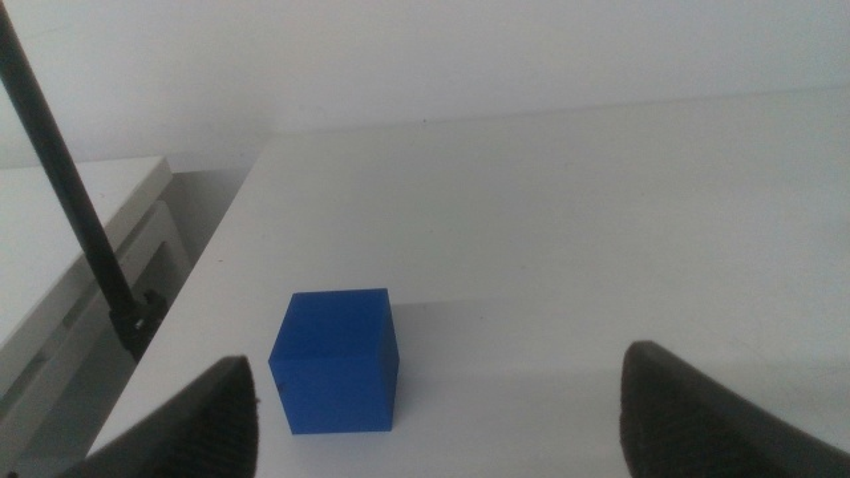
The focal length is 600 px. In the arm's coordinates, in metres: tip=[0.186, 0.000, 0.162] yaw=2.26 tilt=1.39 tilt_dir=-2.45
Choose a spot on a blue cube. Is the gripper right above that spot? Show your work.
Blue cube: at (336, 361)
Spot straight below the gripper: below the picture
Error right in the picture ≈ -0.046 m
Error up in the picture ≈ 0.103 m
Picture right, in the arm's axes = (cos(yaw), sin(yaw)) = (cos(2.26), sin(2.26)) = (-0.636, 0.772)
Picture up, in the arm's axes = (-sin(yaw), cos(yaw)) = (-0.772, -0.636)
Move = error right · picture right + error up · picture up = -0.046 · (-0.636, 0.772) + 0.103 · (-0.772, -0.636) = (-0.050, -0.101) m
New position = tip + move = (0.186, 0.000) + (-0.050, -0.101) = (0.136, -0.101) m
Length of the move = √((-0.050)² + (-0.101)²) = 0.113 m
Lined up (within 0.02 m)? 0.113 ≥ 0.02, so no
